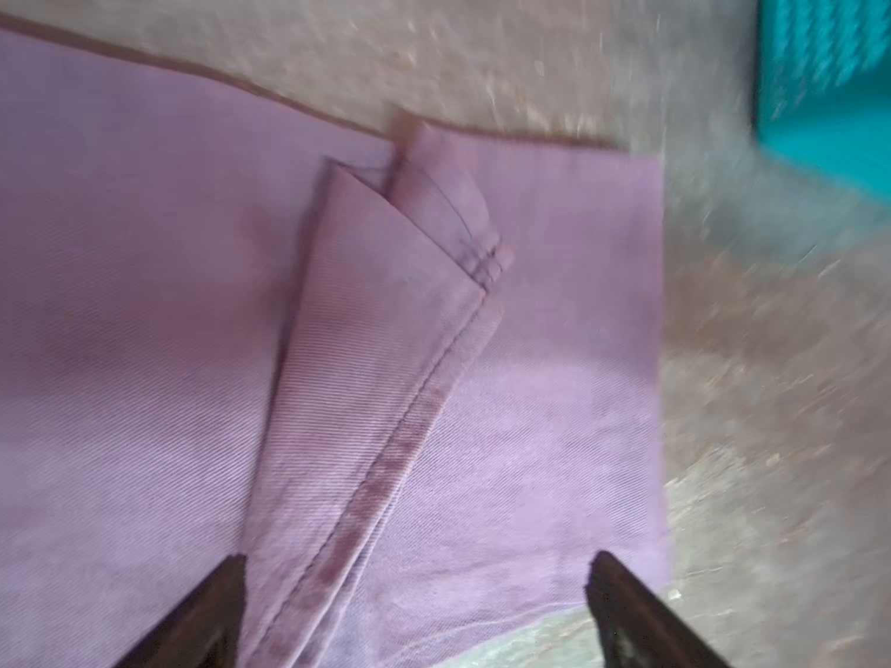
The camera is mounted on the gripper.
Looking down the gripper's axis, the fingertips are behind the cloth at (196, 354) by 80 millimeters.
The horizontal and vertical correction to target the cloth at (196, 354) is 90 millimeters to the left and 14 millimeters up.
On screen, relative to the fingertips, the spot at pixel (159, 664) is lower.
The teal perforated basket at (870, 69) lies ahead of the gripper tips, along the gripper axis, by 217 millimeters.
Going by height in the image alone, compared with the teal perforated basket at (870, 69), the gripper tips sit lower.
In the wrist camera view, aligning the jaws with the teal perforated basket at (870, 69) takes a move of 269 millimeters to the right and 121 millimeters up.
